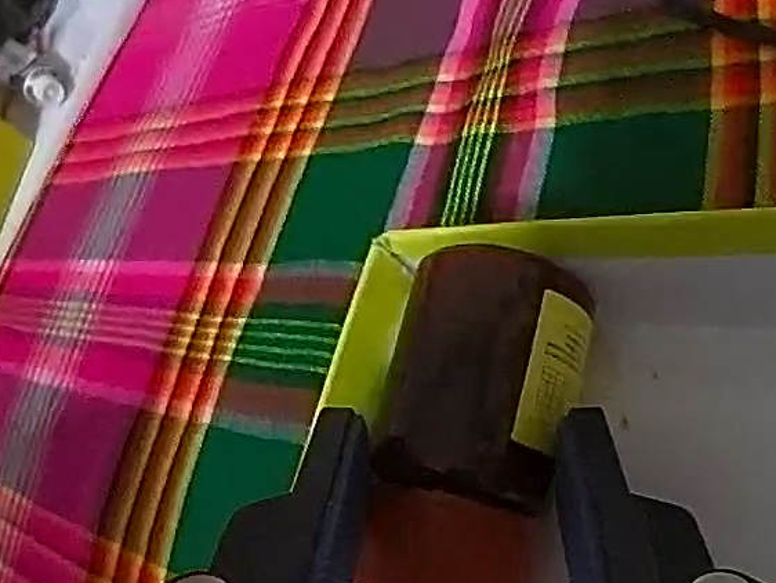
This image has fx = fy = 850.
Q1. the depth at the brown bottle in mm? Use a full sentence.
A1. In this image, the depth of the brown bottle is roughly 119 mm.

Q2. I'm about to grab the brown bottle. How wide is it in mm? Use a full sentence.
A2. The breadth of the brown bottle is about 30 mm.

